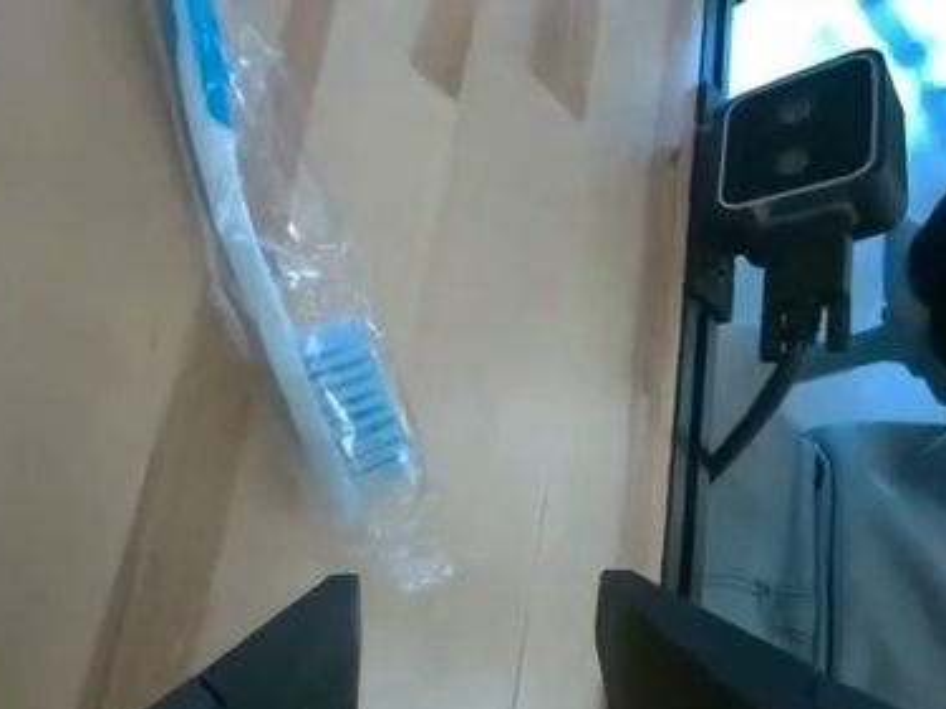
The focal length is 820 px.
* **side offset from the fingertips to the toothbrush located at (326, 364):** left by 25 millimetres
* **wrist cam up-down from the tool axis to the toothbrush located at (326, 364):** up by 24 millimetres
